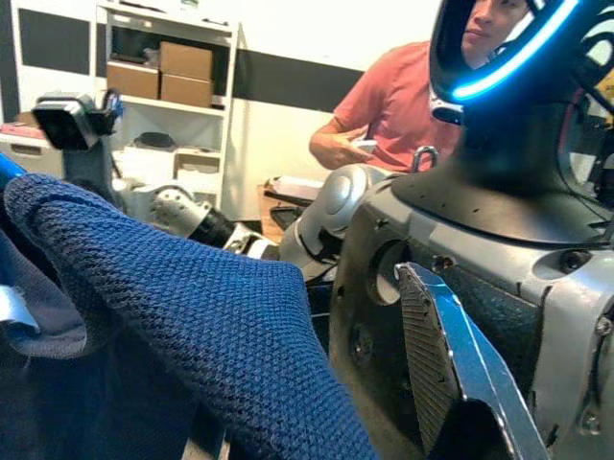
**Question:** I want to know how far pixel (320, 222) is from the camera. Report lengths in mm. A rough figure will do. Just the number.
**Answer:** 417

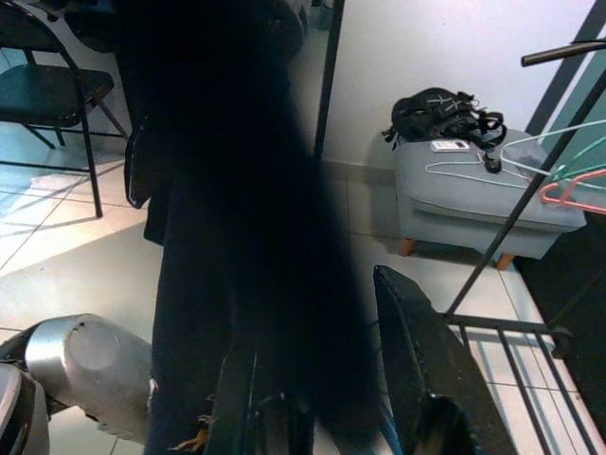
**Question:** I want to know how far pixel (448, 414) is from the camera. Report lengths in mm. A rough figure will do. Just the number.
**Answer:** 65

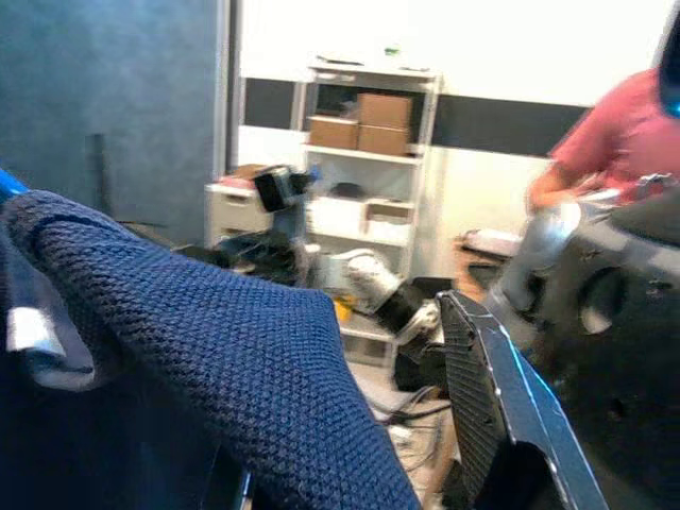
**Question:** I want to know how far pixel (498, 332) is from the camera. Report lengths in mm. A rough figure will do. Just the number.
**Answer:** 86

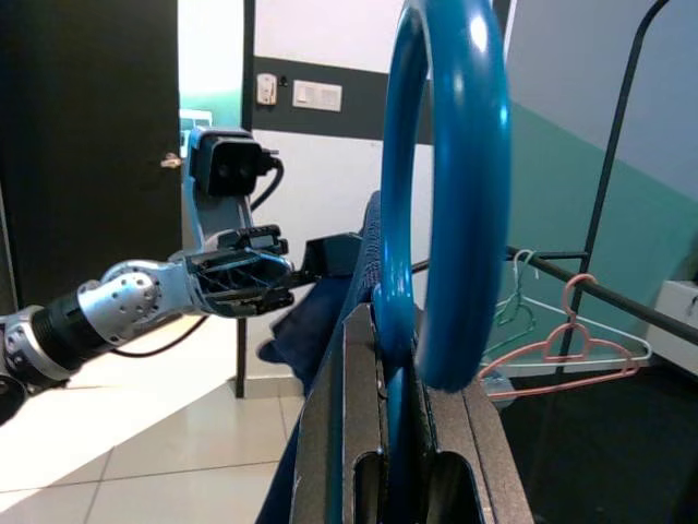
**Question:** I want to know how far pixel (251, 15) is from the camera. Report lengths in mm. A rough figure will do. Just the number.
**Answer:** 1127

